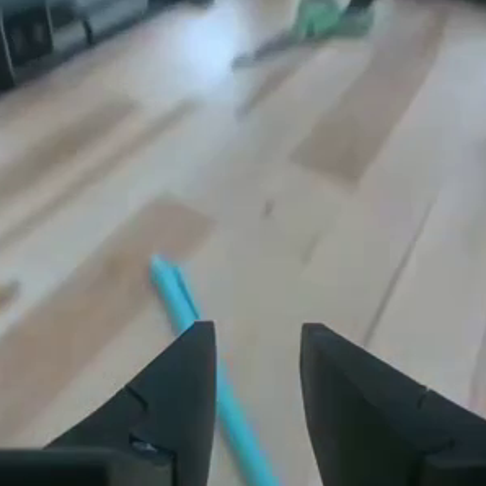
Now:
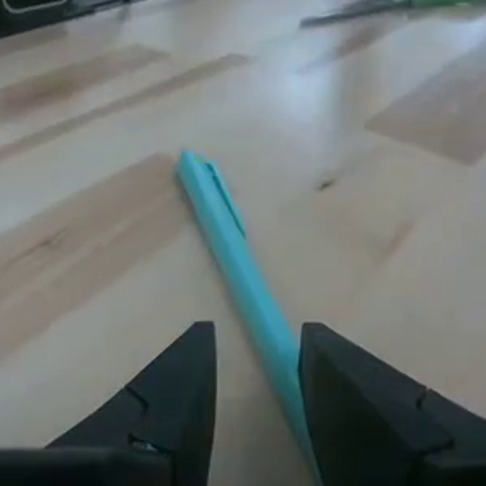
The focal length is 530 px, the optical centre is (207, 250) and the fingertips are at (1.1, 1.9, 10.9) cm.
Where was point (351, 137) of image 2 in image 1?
[281, 168]
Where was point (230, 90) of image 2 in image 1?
[192, 134]
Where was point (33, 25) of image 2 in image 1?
[25, 79]
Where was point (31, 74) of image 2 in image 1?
[46, 132]
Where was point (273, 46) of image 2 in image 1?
[213, 89]
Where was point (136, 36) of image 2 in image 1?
[108, 86]
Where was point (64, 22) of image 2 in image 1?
[48, 74]
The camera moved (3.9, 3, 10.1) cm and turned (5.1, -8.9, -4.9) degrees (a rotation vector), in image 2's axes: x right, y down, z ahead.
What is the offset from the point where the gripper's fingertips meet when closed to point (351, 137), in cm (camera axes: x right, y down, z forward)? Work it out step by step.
Same point in image 1: (281, 168)
Lens distortion: small
Corrected for the turn = (281, 168) rotated by (-5.1, 8.9, 4.9) degrees = (371, 224)
Disparity in y = 224 - 137 = 87 px
Pixels from centre = 224 - 250 = -26 px
Depth = (focal length · move down - pixels from centre · move ahead) / disparity = (530 · 3 - (-26) · 10.1) / 87 = (1590 - (-262.6)) / 87 = 1852.6 / 87 = 21.3 cm
Right of the camera = (x - centre x) · depth / focal length = (351 - 207) · 21.3 / 530 = 5.8 cm
Down from the camera = (y - centre y) · depth / focal length = (137 - 250) · 21.3 / 530 = -4.5 cm
Offset = (right, down, depth) - fingertips = (5.8, -4.5, 21.3) - (1.1, 1.9, 10.9) = (4.7, -6.4, 10.4) cm
Would closing now pinch that exact spot? no
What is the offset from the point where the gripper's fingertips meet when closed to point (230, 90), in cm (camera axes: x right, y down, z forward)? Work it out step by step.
Same point in image 1: (192, 134)
Lens distortion: small
Corrected for the turn = (192, 134) rotated by (-5.1, 8.9, 4.9) degrees = (282, 185)
Disparity in y = 185 - 90 = 95 px
Pixels from centre = 185 - 250 = -65 px
Depth = (focal length · move down - pixels from centre · move ahead) / disparity = (530 · 3 - (-65) · 10.1) / 95 = (1590 - (-656.5)) / 95 = 2246.5 / 95 = 23.6 cm
Right of the camera = (x - centre x) · depth / focal length = (230 - 207) · 23.6 / 530 = 1.0 cm
Down from the camera = (y - centre y) · depth / focal length = (90 - 250) · 23.6 / 530 = -7.1 cm
Offset = (right, down, depth) - fingertips = (1.0, -7.1, 23.6) - (1.1, 1.9, 10.9) = (-0.1, -9.0, 12.7) cm
Would closing now pinch that exact spot? no
